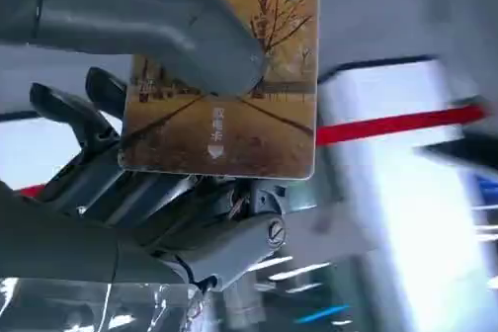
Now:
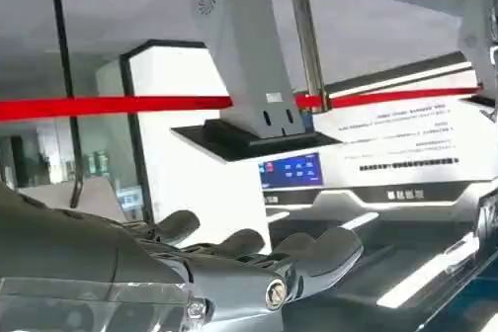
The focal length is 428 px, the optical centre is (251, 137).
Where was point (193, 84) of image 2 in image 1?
[387, 101]
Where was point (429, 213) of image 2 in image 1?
out of view
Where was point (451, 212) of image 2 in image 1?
out of view
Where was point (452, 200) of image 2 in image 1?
out of view
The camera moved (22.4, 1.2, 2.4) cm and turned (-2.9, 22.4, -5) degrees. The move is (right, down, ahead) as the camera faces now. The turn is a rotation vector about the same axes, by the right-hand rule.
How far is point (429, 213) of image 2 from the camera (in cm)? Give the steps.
In image 1: out of view, so can't triangulate
Depth by eye ≈ 667.2 cm
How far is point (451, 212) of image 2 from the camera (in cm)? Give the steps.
In image 1: out of view, so can't triangulate
Depth by eye ≈ 651.3 cm
